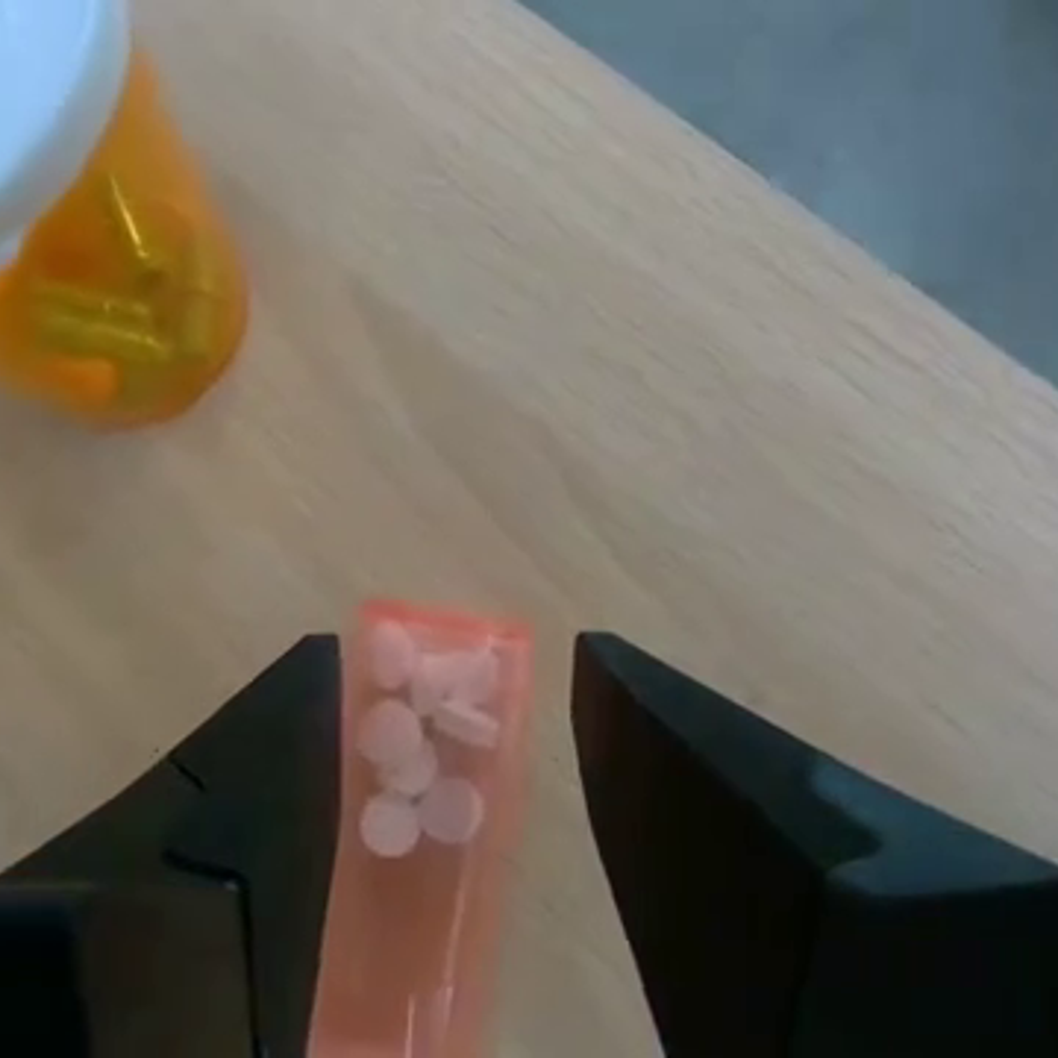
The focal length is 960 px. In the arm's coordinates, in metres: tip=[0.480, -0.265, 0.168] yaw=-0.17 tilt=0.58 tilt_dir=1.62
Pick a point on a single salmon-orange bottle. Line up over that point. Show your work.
Single salmon-orange bottle: pixel (418, 809)
Going straight down, the gripper lands at: (484, 687)
Error right in the picture: about -0.008 m
Error up in the picture: about -0.016 m
Picture right, in the arm's axes = (cos(yaw), sin(yaw)) = (cos(-0.17), sin(-0.17)) = (0.986, -0.169)
Picture up, in the arm's axes = (-sin(yaw), cos(yaw)) = (0.169, 0.986)
Move = error right * picture right + error up * picture up = -0.008 * (0.986, -0.169) + (-0.016) * (0.169, 0.986) = (-0.011, -0.014) m
Goal = tip + move = (0.480, -0.265) + (-0.011, -0.014) = (0.469, -0.279) m
Distance to move = sqrt((-0.011)^2 + (-0.014)^2) = 0.018 m
Lined up before the move (within 0.02 m)? 0.018 < 0.02, so yes
